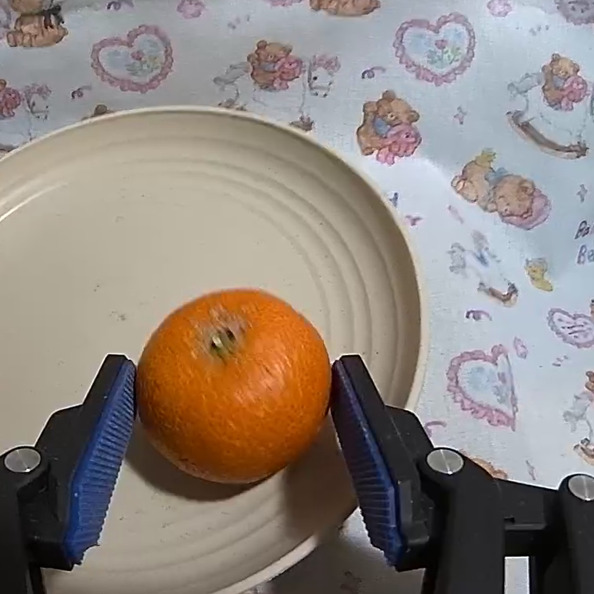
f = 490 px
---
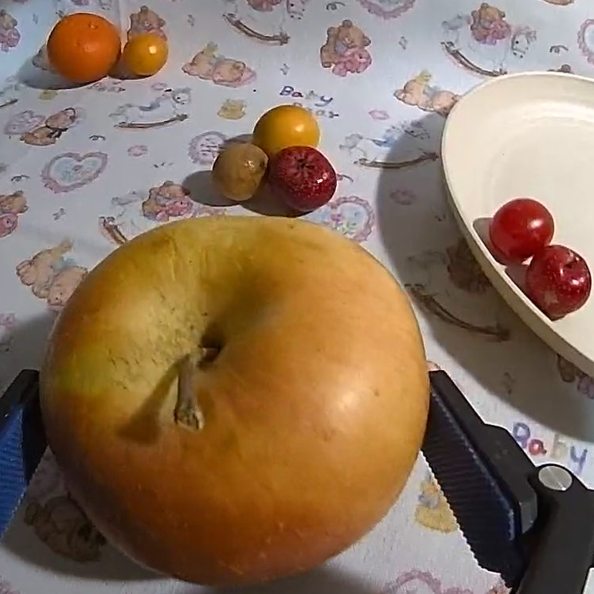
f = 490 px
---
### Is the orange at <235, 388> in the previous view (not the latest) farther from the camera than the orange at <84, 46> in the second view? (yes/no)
No.

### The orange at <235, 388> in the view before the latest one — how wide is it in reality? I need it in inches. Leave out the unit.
1.8

